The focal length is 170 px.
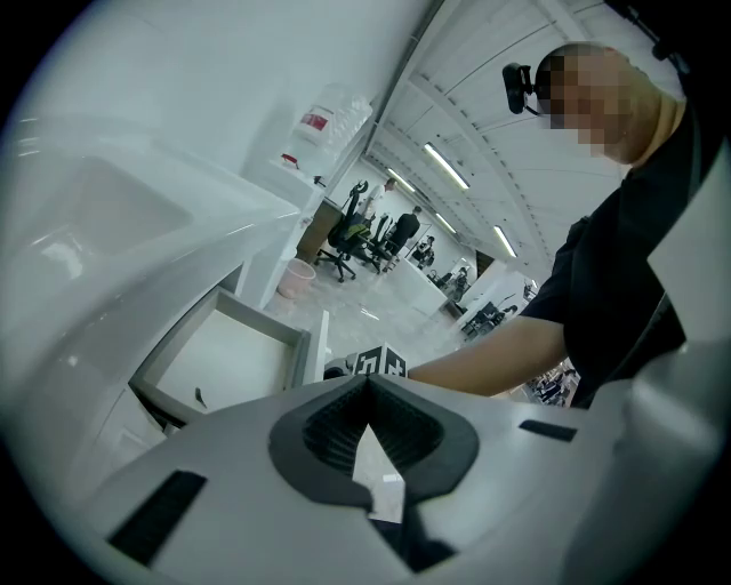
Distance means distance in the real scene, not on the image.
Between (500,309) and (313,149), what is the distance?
19.622 ft

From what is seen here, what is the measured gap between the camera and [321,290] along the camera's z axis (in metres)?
1.877

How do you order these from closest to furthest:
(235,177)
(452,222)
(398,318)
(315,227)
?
1. (235,177)
2. (315,227)
3. (398,318)
4. (452,222)

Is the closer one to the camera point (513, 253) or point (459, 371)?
point (459, 371)

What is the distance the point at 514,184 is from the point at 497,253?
10.561ft

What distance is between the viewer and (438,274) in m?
5.315

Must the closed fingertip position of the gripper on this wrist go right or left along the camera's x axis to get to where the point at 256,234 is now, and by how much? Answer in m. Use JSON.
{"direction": "left", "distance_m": 0.147}

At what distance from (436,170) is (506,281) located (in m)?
3.942

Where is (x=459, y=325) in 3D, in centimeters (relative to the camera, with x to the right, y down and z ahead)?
(268.1, 95.1, 463.3)

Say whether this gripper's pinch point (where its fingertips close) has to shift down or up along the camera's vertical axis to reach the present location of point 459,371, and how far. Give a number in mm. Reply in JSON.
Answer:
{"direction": "down", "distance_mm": 75}

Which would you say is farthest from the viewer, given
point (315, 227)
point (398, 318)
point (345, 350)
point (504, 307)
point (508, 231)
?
point (504, 307)

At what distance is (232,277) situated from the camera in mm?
324

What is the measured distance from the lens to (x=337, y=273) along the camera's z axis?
2521mm

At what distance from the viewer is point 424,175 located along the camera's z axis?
14.816 ft

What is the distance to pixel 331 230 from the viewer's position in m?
2.171

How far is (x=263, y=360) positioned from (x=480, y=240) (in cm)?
643.2

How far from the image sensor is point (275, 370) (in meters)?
0.324

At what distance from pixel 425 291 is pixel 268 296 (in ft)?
10.217

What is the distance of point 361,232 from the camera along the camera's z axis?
2189 millimetres

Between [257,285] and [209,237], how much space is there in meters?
0.895

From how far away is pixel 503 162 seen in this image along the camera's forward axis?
1.962 metres

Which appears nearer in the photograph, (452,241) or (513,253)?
(513,253)

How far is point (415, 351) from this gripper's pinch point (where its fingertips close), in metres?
2.186

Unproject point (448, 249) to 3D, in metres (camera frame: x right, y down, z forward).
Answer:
(2.603, -1.370, 5.184)

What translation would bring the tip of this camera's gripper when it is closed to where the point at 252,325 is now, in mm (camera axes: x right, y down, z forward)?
(-275, 24, 251)

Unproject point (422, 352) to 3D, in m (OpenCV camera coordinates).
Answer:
(0.730, 0.801, 2.179)

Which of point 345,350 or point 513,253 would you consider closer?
point 345,350
